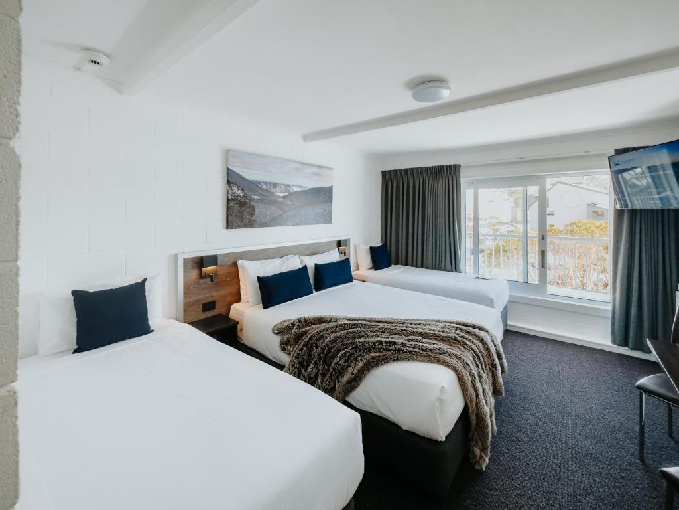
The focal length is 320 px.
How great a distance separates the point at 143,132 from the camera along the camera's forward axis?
8.30ft

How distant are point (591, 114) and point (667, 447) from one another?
2.67m

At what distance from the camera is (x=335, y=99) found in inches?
103

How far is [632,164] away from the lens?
301 centimetres

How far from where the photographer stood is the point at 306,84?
2.34 meters

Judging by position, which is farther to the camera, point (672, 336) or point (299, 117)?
point (299, 117)

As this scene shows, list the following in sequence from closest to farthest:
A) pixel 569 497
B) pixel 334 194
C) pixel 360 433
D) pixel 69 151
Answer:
pixel 360 433
pixel 569 497
pixel 69 151
pixel 334 194

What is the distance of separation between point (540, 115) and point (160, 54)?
3101 mm

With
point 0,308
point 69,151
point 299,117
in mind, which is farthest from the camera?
point 299,117

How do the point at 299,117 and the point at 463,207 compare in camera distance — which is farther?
the point at 463,207

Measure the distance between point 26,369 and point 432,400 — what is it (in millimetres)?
2261

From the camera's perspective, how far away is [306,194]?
3.90m

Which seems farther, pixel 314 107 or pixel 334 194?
pixel 334 194

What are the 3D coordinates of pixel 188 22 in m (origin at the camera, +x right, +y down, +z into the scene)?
(-0.74, -1.14, 1.58)

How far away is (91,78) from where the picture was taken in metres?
2.24

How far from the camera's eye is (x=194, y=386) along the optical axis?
5.47ft

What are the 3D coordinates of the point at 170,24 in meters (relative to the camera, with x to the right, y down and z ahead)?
(-0.86, -1.18, 1.65)

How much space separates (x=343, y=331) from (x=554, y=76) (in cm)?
226

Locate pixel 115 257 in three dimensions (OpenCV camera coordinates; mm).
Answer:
(-1684, 22, 2416)

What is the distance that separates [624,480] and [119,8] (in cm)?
363

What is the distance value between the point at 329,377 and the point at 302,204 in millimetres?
2329

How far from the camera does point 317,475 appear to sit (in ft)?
4.00

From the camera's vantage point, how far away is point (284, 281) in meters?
3.14
